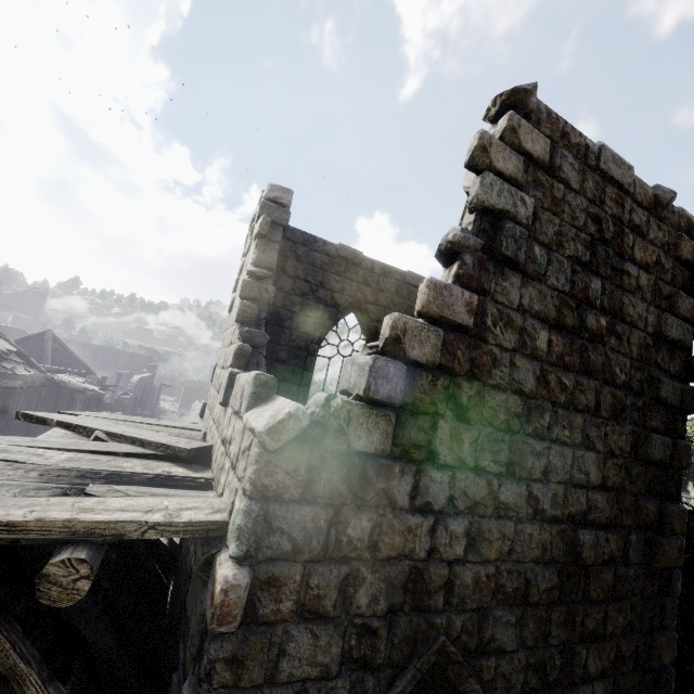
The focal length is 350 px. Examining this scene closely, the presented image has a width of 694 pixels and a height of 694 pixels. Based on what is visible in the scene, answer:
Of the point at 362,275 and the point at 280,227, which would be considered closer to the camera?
the point at 280,227

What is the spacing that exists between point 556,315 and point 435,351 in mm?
1785

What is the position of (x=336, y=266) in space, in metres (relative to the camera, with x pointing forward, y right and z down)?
(8.87, -0.26, -2.06)

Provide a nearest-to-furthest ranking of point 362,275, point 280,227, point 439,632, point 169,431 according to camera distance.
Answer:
point 439,632
point 169,431
point 280,227
point 362,275

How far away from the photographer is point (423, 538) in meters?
3.03

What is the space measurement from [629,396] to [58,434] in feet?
24.3

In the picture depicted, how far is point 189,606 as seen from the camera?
9.62 feet

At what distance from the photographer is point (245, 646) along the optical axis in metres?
2.39

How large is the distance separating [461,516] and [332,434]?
159 cm

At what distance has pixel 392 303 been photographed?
9516 millimetres

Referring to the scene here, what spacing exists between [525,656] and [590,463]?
2.11 meters

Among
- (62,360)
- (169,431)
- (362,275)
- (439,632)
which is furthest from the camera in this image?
(62,360)

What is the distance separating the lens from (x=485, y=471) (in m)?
3.35

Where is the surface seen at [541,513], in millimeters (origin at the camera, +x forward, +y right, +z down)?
(3658, 2052, 1755)

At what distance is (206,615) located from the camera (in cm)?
238

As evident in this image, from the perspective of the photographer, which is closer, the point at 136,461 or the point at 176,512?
the point at 176,512

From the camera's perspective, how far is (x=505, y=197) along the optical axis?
3.50 m

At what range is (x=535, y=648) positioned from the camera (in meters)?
3.55

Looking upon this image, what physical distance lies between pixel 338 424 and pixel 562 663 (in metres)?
3.80

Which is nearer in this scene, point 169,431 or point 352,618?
point 352,618

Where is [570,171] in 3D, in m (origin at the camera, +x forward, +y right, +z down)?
(4.07, 2.62, -2.05)

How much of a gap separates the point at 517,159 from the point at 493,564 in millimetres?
4085

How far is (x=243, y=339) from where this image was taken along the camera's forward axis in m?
5.28
